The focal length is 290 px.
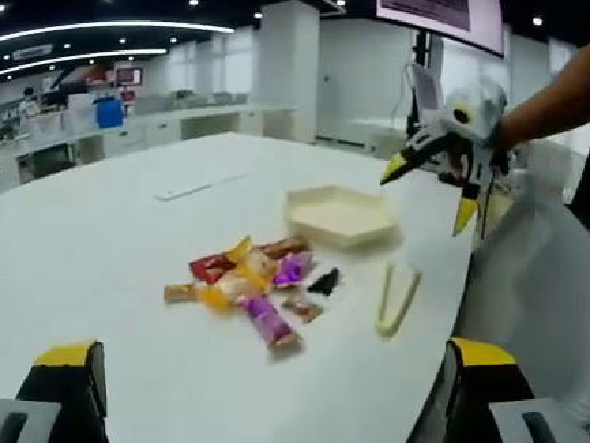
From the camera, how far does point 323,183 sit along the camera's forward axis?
72.3 cm

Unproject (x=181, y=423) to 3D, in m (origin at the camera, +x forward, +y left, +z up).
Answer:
(0.173, 0.086, -0.160)

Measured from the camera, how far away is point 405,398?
0.676 ft

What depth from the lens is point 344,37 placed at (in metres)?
4.31

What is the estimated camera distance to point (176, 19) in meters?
4.29

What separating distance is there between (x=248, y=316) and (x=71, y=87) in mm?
6164

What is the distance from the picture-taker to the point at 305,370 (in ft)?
0.78

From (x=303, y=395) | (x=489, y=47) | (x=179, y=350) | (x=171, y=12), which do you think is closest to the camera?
(x=303, y=395)

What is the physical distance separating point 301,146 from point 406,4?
730mm

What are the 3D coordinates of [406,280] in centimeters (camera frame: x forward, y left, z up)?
(36.9, -15.4, -7.9)

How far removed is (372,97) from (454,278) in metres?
4.74

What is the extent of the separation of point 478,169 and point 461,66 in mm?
4558

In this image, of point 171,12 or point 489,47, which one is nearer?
point 489,47

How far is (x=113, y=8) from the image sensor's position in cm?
317.4

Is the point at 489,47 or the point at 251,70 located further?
the point at 251,70

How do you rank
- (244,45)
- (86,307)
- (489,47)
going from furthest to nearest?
(244,45)
(489,47)
(86,307)

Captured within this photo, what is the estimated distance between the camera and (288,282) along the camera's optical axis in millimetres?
338

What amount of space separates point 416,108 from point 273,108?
295.0cm

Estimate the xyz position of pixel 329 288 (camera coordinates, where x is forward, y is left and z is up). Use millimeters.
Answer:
(344, -42, -81)

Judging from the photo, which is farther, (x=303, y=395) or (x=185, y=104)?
(x=185, y=104)

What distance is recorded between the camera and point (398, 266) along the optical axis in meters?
0.40

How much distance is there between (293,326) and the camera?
288mm

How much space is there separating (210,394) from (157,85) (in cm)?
736.3
